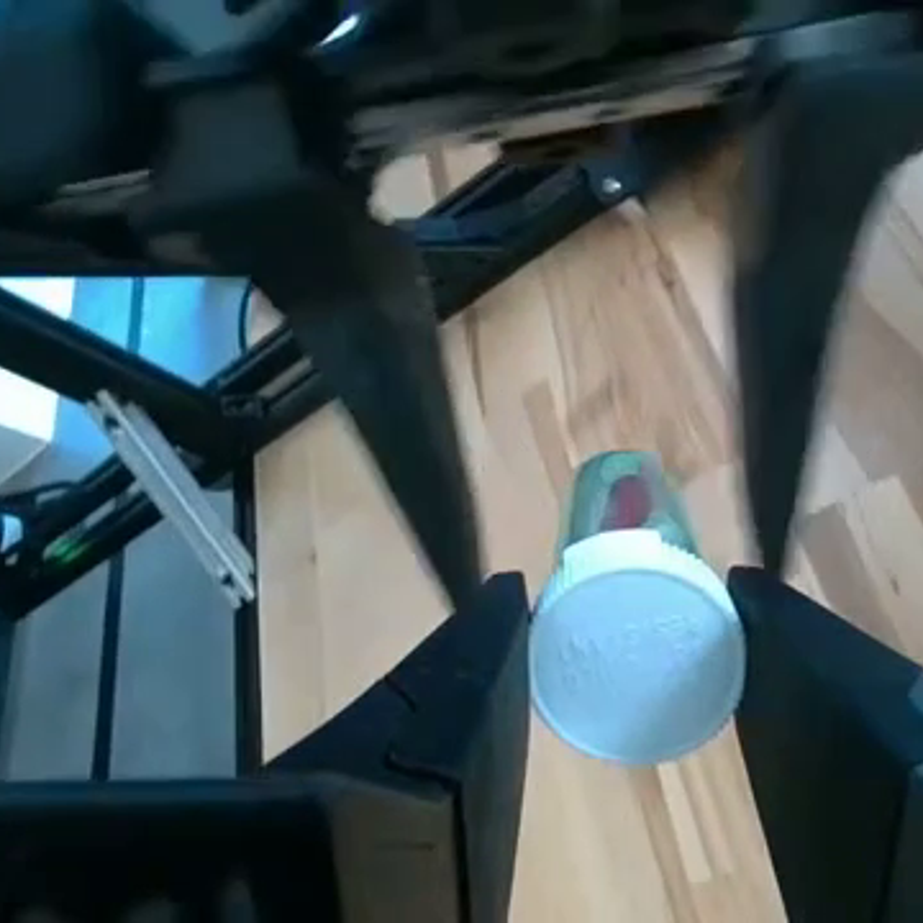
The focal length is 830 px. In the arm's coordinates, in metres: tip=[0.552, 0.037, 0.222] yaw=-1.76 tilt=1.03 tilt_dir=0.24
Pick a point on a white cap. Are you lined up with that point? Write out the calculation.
White cap: pixel (634, 660)
Where the gripper would land, going straight down: (635, 602)
Offset right in the picture: about 0.004 m
Offset up in the picture: about -0.011 m
Picture right, in the arm's axes = (cos(yaw), sin(yaw)) = (cos(-1.76), sin(-1.76)) = (-0.188, -0.982)
Picture up, in the arm's axes = (-sin(yaw), cos(yaw)) = (0.982, -0.188)
Move = offset right * picture right + offset up * picture up = 0.004 * (-0.188, -0.982) + (-0.011) * (0.982, -0.188) = (-0.012, -0.002) m
New position = tip + move = (0.552, 0.037) + (-0.012, -0.002) = (0.540, 0.035) m
Distance to move = sqrt((-0.012)^2 + (-0.002)^2) = 0.012 m
Lined up (within 0.02 m)? 0.012 < 0.02, so yes
